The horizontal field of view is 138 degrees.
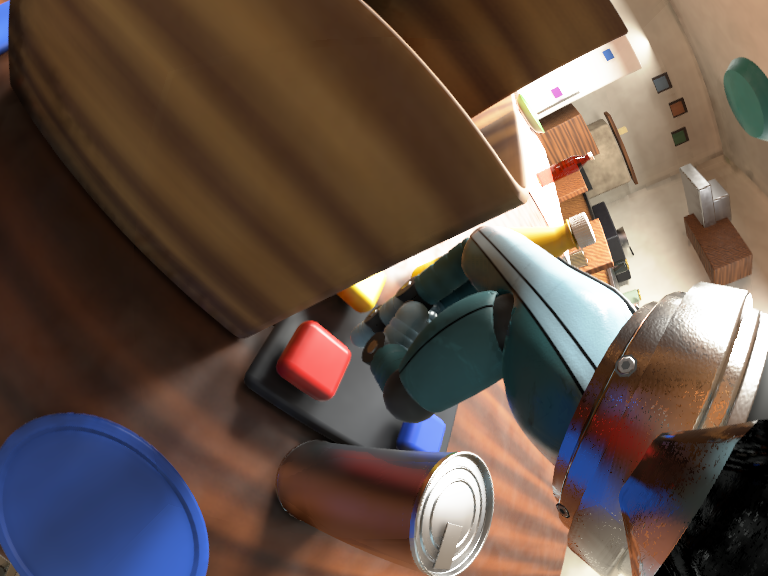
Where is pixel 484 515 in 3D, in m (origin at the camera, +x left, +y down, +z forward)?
(-0.056, 0.126, 0.140)

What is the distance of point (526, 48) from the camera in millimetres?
117

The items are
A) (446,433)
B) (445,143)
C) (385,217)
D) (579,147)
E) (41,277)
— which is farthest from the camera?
(579,147)

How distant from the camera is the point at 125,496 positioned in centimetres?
7.9

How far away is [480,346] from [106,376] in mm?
201

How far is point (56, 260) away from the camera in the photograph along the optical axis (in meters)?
0.12

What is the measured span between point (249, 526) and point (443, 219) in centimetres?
22.4

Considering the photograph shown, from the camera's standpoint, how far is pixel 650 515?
13mm

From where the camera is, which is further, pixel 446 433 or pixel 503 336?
pixel 446 433

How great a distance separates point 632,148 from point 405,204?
199.68 inches

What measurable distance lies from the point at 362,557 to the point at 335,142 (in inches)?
11.77

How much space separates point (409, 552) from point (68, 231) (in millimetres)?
263

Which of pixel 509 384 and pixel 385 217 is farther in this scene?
pixel 385 217

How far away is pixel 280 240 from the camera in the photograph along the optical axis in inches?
4.48

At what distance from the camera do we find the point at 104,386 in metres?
0.13

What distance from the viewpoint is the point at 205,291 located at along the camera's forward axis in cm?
16.9

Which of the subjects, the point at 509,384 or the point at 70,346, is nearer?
the point at 509,384

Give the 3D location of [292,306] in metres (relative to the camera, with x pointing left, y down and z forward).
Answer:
(0.043, 0.009, 0.146)

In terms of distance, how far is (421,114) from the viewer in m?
0.07

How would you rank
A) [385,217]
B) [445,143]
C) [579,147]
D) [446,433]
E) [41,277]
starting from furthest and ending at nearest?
[579,147], [446,433], [41,277], [385,217], [445,143]

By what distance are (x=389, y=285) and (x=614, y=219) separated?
4.80m

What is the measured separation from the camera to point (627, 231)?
11.059 feet

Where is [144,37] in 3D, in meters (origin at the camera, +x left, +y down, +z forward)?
(0.080, -0.084, 0.061)
